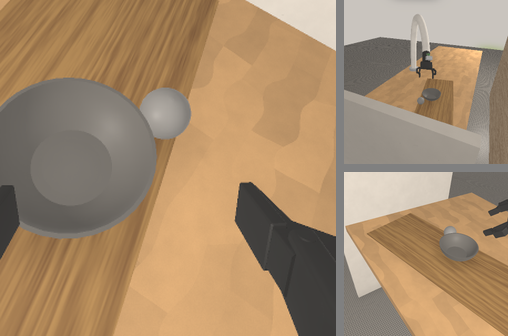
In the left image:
Please tell me the depth of the ball at x=167, y=112 as seen from the camera.
0.229 meters

farther from camera: the bowl at x=69, y=156 than pixel x=168, y=26? True or false?
False

how far is the bowl at x=69, y=156 from the ball at x=167, y=112 in real life
0.088 meters

Please tell me the depth of pixel x=225, y=131 as seen from the camera.
0.296 meters

Out of pixel x=9, y=160 and pixel x=266, y=278, which is closer in?
Pixel x=9, y=160

